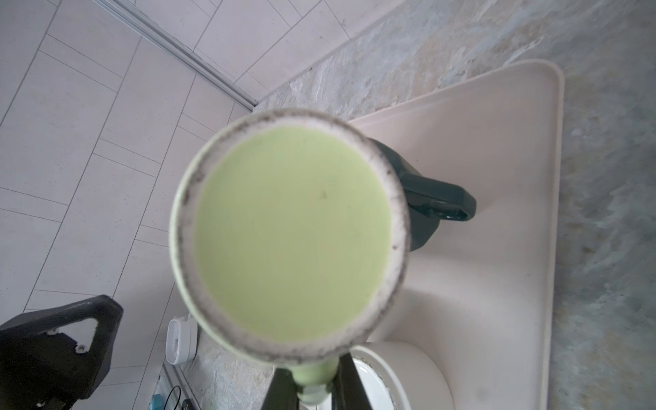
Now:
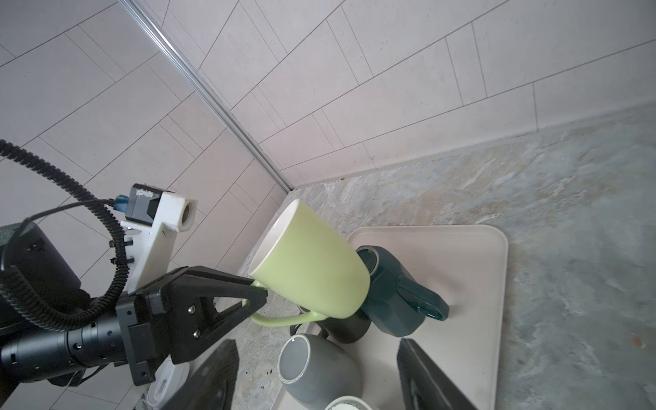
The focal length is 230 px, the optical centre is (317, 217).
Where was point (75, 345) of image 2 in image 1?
moved
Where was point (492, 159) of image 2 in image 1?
out of view
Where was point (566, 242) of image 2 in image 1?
out of view
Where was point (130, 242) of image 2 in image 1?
moved
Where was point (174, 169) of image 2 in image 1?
[94, 114]
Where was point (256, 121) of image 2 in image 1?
[175, 13]
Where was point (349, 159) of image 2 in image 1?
[312, 36]
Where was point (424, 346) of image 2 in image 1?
[441, 254]
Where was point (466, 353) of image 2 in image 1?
[501, 253]
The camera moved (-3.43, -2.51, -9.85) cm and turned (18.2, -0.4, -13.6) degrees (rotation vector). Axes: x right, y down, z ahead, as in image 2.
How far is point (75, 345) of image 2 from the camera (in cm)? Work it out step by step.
Match in image 1: it moved, so can't triangulate
Depth by eye ≈ 19.1 cm
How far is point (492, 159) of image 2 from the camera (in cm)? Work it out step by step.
Match in image 1: out of view, so can't triangulate
Depth by eye ≈ 42.3 cm
